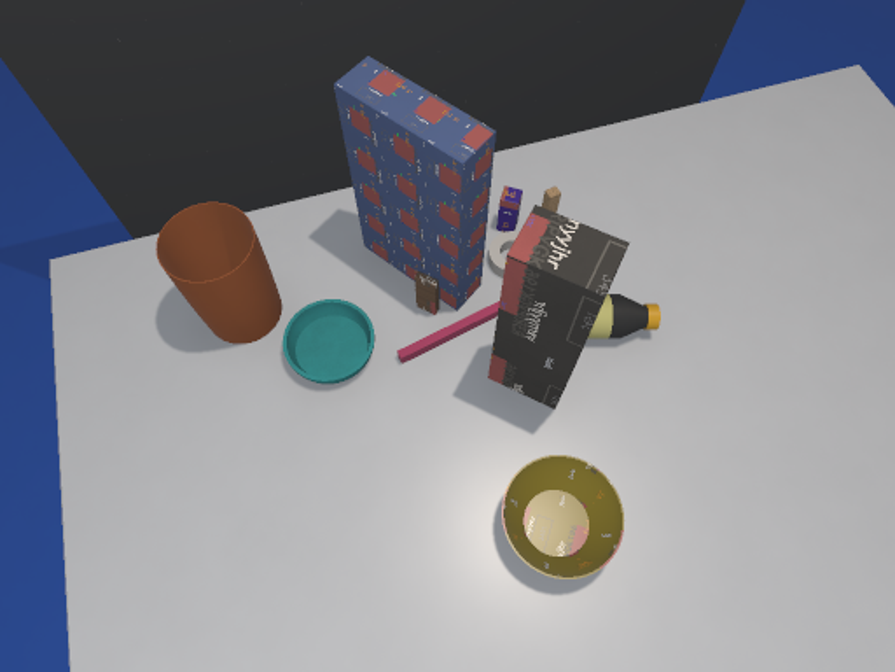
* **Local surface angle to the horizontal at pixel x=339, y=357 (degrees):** 0
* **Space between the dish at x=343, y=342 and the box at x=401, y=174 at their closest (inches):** 3
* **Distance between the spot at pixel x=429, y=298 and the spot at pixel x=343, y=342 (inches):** 4
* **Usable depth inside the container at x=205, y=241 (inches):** 5
